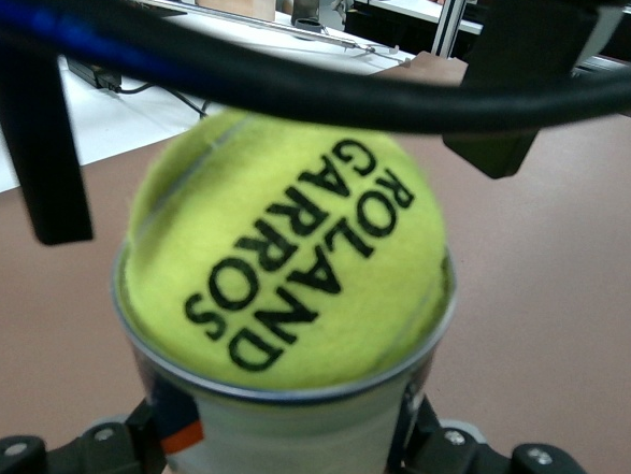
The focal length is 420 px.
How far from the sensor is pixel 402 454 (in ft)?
0.362

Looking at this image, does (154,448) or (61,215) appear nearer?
(61,215)

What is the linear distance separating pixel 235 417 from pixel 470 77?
0.387ft

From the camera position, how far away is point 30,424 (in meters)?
0.258

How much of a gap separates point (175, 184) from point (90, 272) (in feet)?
1.110

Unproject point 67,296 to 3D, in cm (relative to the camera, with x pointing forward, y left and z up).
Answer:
(33.9, 20.4, -4.8)

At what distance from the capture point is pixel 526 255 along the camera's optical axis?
457 millimetres

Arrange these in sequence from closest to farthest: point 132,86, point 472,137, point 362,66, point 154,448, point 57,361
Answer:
1. point 472,137
2. point 154,448
3. point 57,361
4. point 132,86
5. point 362,66

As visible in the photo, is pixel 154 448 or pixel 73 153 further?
pixel 154 448

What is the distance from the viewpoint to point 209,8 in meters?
1.098

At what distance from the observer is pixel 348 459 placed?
90 mm

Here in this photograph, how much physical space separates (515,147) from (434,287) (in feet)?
0.242

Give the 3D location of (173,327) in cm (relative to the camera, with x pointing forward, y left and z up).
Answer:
(7.2, 2.5, -1.6)

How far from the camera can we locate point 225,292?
0.070 m

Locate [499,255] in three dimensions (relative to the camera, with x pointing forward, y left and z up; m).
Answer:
(0.452, -0.201, -0.020)

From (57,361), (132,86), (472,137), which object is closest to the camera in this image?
(472,137)

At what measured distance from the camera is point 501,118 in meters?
0.068

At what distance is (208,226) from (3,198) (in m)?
0.470

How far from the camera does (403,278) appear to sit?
0.075 meters

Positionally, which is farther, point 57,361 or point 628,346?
point 628,346

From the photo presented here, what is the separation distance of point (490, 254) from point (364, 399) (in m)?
0.416

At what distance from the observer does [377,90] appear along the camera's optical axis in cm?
5.8
